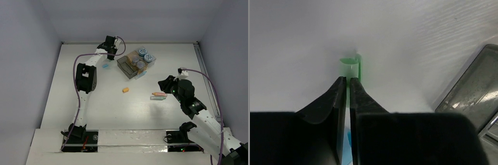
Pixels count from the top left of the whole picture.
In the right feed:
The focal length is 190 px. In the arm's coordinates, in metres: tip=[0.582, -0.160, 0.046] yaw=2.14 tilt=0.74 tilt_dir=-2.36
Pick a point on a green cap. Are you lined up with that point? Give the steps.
Green cap: pixel (351, 67)
Going straight down, the gripper lands at: (353, 74)
Error right in the picture ≈ 0.003 m
Error up in the picture ≈ 0.011 m
Picture right, in the arm's axes = (cos(yaw), sin(yaw)) = (cos(2.14), sin(2.14)) = (-0.539, 0.842)
Picture up, in the arm's axes = (-sin(yaw), cos(yaw)) = (-0.842, -0.539)
Move = error right × picture right + error up × picture up = 0.003 × (-0.539, 0.842) + 0.011 × (-0.842, -0.539) = (-0.011, -0.003) m
Goal = tip + move = (0.582, -0.160) + (-0.011, -0.003) = (0.571, -0.163) m
Distance to move = √((-0.011)² + (-0.003)²) = 0.011 m
Lined up (within 0.02 m)? 0.011 < 0.02, so yes
